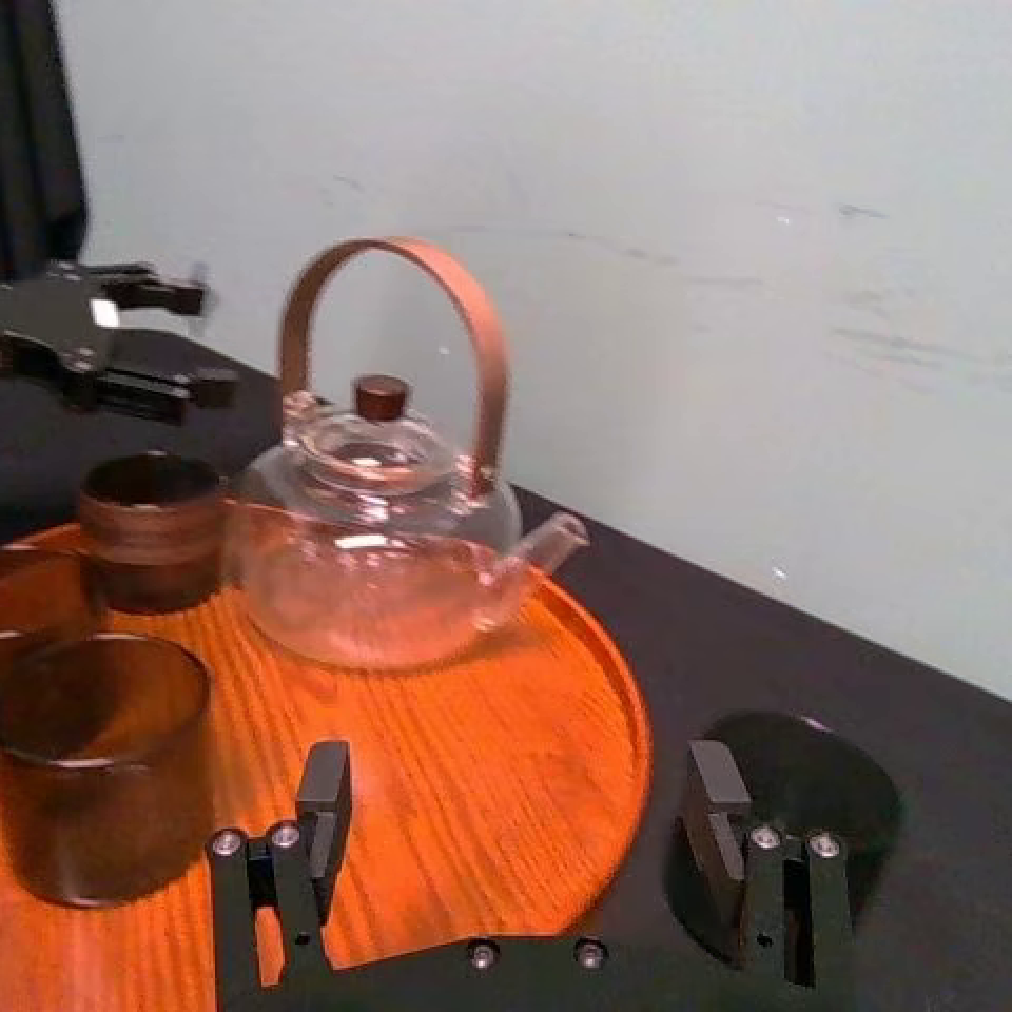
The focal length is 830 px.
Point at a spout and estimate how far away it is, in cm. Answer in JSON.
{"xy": [561, 536], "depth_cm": 36.2}
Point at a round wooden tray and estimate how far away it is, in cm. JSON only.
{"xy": [500, 760], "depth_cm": 34.5}
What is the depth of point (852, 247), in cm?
43.8
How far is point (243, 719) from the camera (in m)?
0.350
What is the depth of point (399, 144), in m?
0.636
